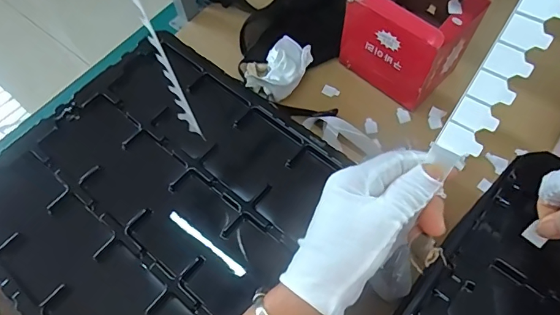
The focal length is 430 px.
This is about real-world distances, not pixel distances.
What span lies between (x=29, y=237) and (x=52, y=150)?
10.4 cm

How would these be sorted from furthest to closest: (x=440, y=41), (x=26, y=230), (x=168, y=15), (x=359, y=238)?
(x=168, y=15) > (x=440, y=41) > (x=26, y=230) > (x=359, y=238)

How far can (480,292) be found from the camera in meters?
0.439

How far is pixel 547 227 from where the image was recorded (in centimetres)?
35.2

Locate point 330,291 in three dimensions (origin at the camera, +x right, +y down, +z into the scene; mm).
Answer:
(32, 86, 277)

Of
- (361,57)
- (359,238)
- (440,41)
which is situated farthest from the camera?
(361,57)

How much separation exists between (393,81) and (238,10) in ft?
1.079

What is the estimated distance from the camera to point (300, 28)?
78.1 cm

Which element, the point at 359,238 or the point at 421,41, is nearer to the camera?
the point at 359,238

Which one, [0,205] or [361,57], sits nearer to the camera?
[0,205]

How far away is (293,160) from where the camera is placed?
478 millimetres

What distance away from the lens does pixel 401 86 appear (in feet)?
2.044

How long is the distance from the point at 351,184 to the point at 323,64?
440 millimetres

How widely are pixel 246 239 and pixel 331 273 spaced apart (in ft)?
0.864

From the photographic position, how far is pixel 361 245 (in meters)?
0.275

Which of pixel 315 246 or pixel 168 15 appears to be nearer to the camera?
pixel 315 246

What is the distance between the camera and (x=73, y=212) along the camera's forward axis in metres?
0.473

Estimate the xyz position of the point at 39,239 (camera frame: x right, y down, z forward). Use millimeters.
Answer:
(-254, 87, 458)

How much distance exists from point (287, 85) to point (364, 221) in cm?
40.8

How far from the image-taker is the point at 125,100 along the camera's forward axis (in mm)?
538

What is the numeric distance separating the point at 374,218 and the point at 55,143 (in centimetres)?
40.1

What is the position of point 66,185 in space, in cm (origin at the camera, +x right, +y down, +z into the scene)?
(-23.3, 3.0, 47.4)

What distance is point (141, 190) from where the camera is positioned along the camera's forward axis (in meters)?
0.512
